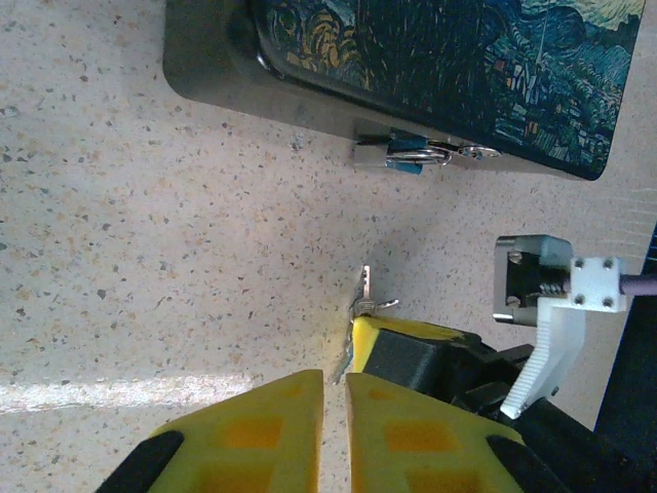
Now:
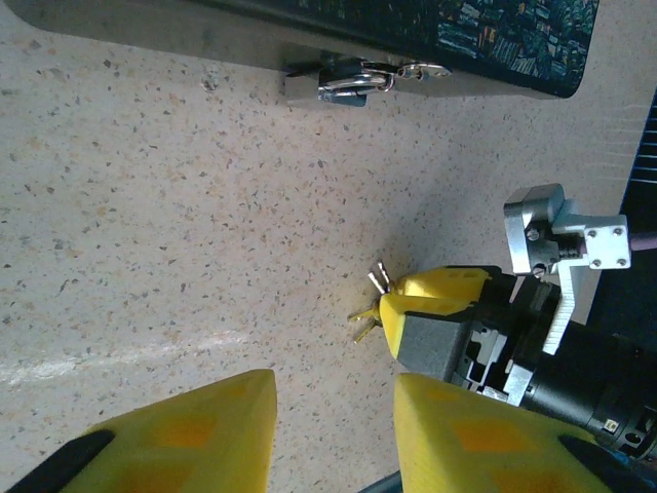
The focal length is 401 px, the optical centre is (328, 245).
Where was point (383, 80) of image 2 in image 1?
[442, 155]
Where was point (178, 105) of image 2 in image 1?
[270, 160]
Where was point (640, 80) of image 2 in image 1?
[654, 167]
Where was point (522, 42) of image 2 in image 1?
[558, 134]
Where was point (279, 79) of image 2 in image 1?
[350, 146]
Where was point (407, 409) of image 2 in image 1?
on the gripper
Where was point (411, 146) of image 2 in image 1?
[449, 210]
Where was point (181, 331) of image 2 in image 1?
[242, 354]
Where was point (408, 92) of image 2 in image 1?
[450, 164]
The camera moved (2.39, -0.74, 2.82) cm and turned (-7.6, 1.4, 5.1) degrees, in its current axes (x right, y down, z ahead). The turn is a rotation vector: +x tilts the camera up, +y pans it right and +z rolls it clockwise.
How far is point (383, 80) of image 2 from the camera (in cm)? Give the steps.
Same point in image 1: (442, 155)
Lens distortion: small
Without the rotation = (442, 155) rotated by (7.6, -1.4, -5.1) degrees = (425, 88)
Shift in x = 425 - 383 = 42 px
Pixels from centre = 425 - 328 = 97 px
Depth = (focal length × move right - pixels from centre × move ahead) / shift = (401 × 2.39 - 97 × 2.82) / 42 = (958.39 - 273.54) / 42 = 684.85 / 42 = 16.3 cm
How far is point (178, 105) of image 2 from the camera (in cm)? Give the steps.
Same point in image 1: (270, 160)
Lens distortion: small
Without the rotation = (270, 160) rotated by (7.6, -1.4, -5.1) degrees = (248, 108)
Shift in x = 248 - 178 = 70 px
Pixels from centre = 248 - 328 = -80 px
Depth = (focal length × move right - pixels from centre × move ahead) / shift = (401 × 2.39 - (-80) × 2.82) / 70 = (958.39 - (-225.6)) / 70 = 1183.99 / 70 = 16.9 cm
